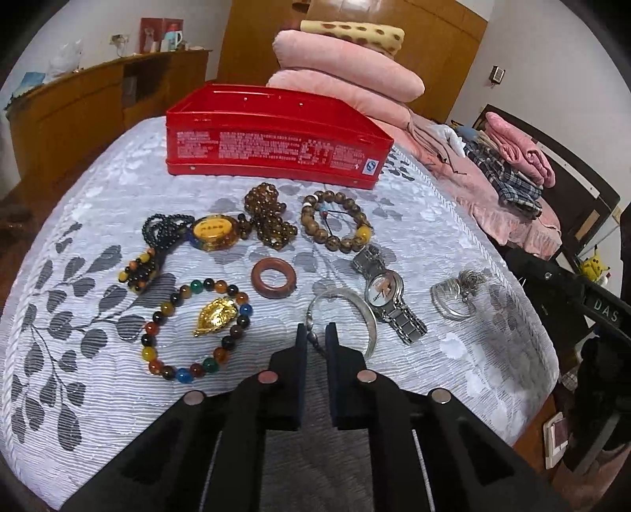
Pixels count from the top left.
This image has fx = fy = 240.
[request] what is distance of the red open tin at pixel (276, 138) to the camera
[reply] Somewhere near 8.2 inches.
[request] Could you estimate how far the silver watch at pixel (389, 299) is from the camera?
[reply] 6.1 inches or so.
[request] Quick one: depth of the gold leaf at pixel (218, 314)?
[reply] Roughly 5.0 inches.
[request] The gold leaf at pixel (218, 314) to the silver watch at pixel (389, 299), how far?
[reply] Best guess: 4.2 inches.
